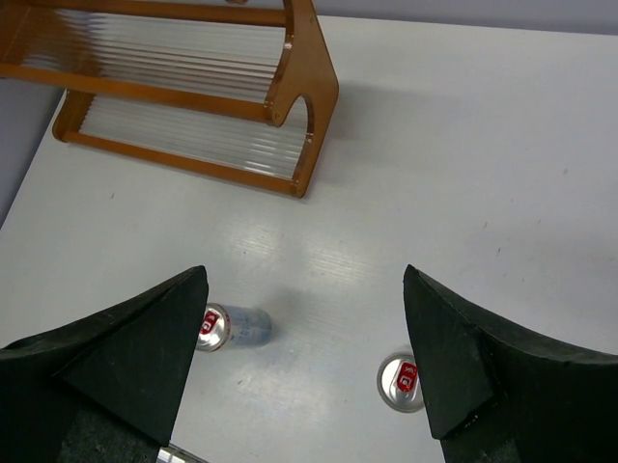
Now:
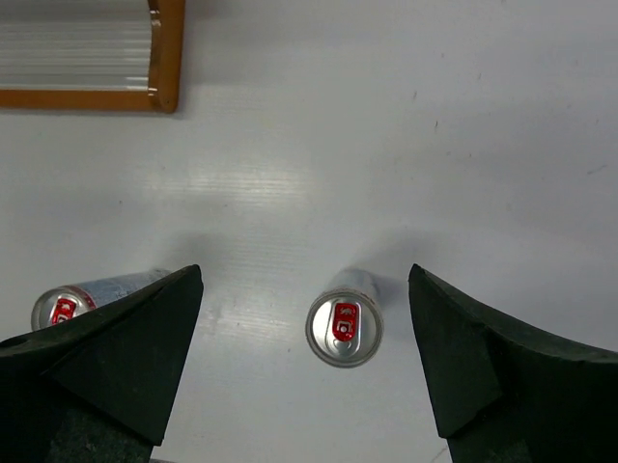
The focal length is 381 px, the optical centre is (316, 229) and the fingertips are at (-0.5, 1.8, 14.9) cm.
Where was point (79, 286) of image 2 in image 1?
[223, 308]
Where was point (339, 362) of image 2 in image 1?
[397, 406]
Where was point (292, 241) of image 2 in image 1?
[367, 313]
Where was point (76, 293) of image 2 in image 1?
[222, 312]
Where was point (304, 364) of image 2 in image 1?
[360, 408]
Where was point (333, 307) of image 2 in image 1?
[400, 364]
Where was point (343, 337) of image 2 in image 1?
[403, 388]
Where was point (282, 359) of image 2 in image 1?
[338, 405]
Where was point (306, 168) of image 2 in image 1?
[390, 260]
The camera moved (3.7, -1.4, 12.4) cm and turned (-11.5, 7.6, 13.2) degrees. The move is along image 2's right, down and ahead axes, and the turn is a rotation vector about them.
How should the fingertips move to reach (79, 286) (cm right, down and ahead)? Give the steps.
Same point in image 1: (223, 308)
Lens distortion: small
Without the rotation = (223, 308) rotated by (11.5, -7.6, -13.2) degrees = (183, 258)
Shift in x = 183 − 79 = 104 px
Pixels from centre = 183 − 316 = -133 px
Depth = (focal length × move right − pixels from centre × move ahead) ÷ shift = (381 × 3.7 − (-133) × 12.4) ÷ 104 = (1409.7 − (-1649.2)) ÷ 104 = 3058.9 ÷ 104 = 29.4 cm
Right of the camera ≈ -18.5 cm
Down from the camera ≈ 4.5 cm
Offset = (right, down, depth) − fingertips = (-18.5, 4.5, 29.4) − (-0.5, 1.8, 14.9) = (-18.0, 2.7, 14.5) cm
Between the fingers? no
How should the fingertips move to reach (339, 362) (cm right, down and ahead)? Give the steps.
Same point in image 1: (397, 406)
Lens distortion: small
Without the rotation = (397, 406) rotated by (11.5, -7.6, -13.2) degrees = (369, 302)
Shift in y = 302 − 362 = -60 px
Pixels from centre = 302 − 229 = 73 px
Depth = (focal length × move down − pixels from centre × move ahead) ÷ shift = (381 × (-1.4) − 73 × 12.4) ÷ (-60) = (-533.4 − 905.2) ÷ (-60) = -1438.6 ÷ (-60) = 24.0 cm
Right of the camera = (x − centre x) × depth ÷ focal length = (339 − 316) × 24.0 ÷ 381 = 1.4 cm
Down from the camera = (y − centre y) × depth ÷ focal length = (362 − 229) × 24.0 ÷ 381 = 8.4 cm
Offset = (right, down, depth) − fingertips = (1.4, 8.4, 24.0) − (-0.5, 1.8, 14.9) = (1.9, 6.6, 9.1) cm
Between the fingers? no
